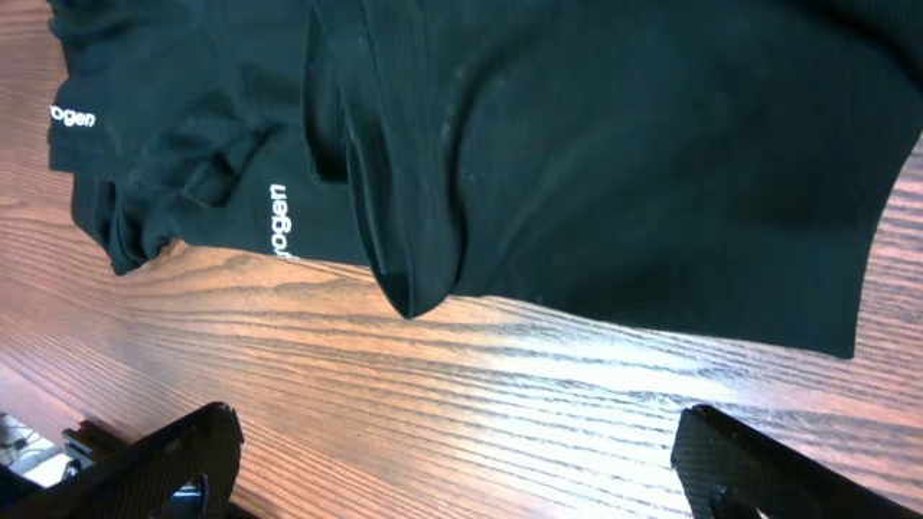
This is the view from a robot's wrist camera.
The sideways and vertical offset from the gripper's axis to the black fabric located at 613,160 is 56 mm to the right and 32 mm up.
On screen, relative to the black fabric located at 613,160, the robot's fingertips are lower.
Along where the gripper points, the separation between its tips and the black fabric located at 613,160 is 98 mm.
